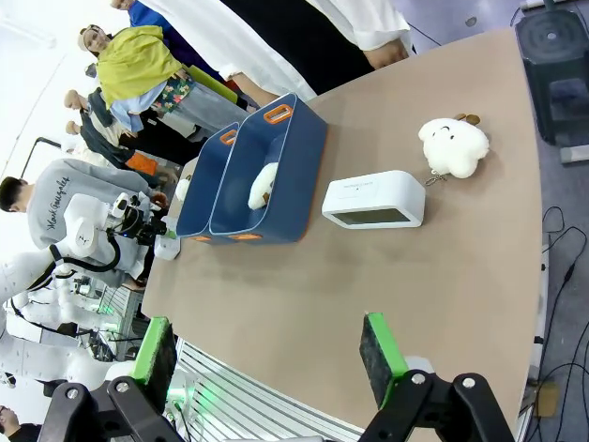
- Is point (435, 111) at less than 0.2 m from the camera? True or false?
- false
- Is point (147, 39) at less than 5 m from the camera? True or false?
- true
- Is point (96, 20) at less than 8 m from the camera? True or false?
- true
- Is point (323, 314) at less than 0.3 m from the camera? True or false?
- false
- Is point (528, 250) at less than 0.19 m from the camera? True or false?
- false
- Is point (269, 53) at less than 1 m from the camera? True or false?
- true
